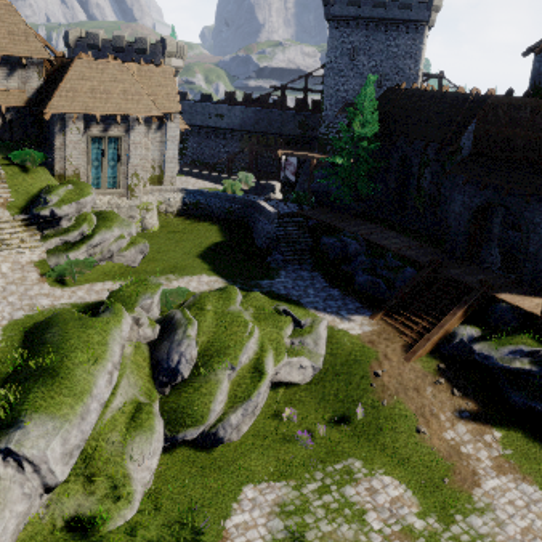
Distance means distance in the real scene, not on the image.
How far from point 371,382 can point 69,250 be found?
15.6 meters

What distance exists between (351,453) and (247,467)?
381 cm

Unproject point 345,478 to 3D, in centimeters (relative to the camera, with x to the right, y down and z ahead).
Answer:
(252, 669, 1870)

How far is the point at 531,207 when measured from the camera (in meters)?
24.3

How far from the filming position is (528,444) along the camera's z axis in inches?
817

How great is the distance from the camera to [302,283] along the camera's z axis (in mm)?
28913

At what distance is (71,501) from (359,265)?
17898mm

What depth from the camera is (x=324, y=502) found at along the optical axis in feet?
58.1

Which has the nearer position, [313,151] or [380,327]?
[380,327]

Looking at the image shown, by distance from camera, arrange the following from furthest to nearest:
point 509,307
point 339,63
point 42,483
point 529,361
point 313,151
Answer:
point 313,151, point 339,63, point 509,307, point 529,361, point 42,483

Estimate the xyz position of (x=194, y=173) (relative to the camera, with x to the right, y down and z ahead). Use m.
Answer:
(-7.05, -9.24, 46.80)

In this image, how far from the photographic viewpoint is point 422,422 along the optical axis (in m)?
21.0

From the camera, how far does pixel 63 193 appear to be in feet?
90.5

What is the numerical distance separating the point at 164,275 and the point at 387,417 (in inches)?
524

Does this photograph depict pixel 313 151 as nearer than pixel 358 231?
No

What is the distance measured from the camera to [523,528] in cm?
1740

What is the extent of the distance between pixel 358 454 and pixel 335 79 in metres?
41.0

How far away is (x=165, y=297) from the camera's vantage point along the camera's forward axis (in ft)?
78.0

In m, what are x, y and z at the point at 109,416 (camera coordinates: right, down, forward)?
(-5.24, 4.50, 18.03)

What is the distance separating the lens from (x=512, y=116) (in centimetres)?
2421

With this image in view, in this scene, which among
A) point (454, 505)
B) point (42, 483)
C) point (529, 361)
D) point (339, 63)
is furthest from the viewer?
point (339, 63)

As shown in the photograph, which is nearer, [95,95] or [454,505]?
[454,505]

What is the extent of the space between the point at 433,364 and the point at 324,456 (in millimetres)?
6490
